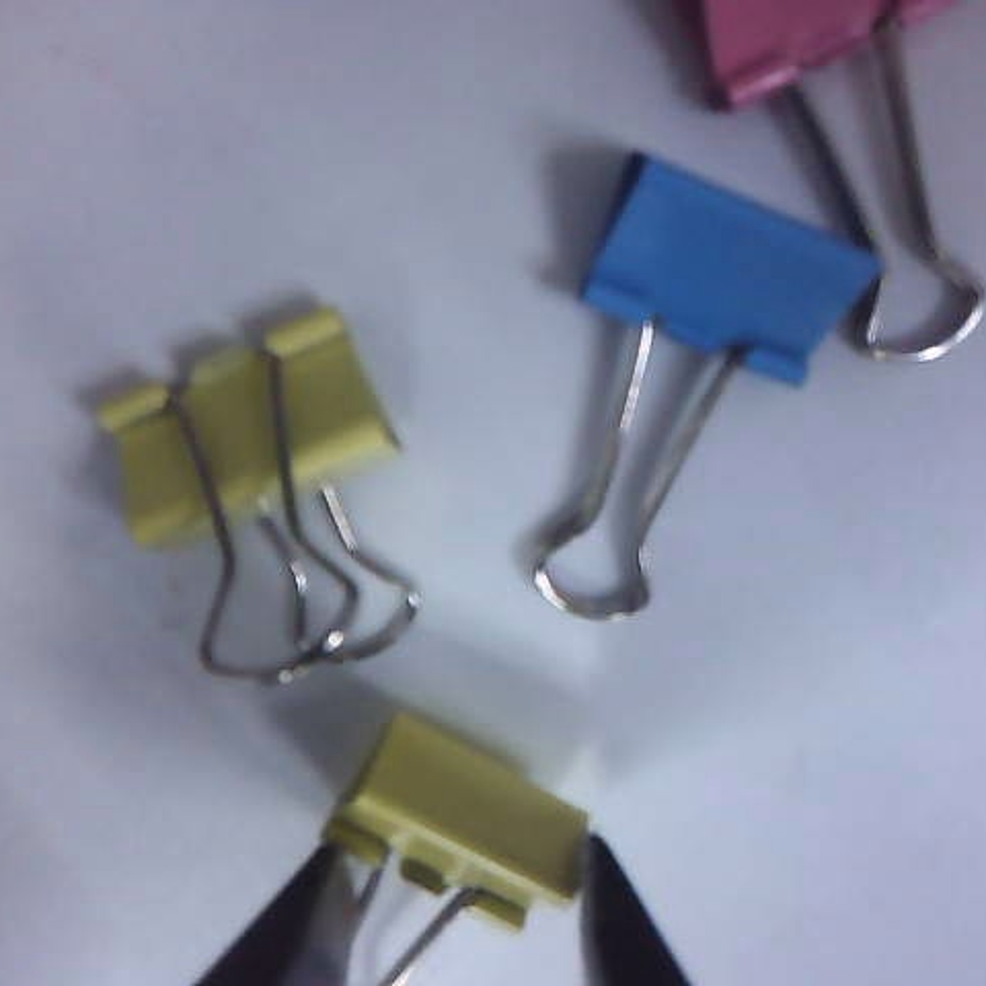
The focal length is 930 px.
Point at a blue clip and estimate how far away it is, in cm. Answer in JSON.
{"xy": [730, 276], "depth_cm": 9.1}
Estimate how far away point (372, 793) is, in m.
0.095
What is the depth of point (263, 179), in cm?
9.0
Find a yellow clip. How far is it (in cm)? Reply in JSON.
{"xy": [469, 826], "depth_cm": 9.7}
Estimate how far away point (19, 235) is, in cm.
8.8
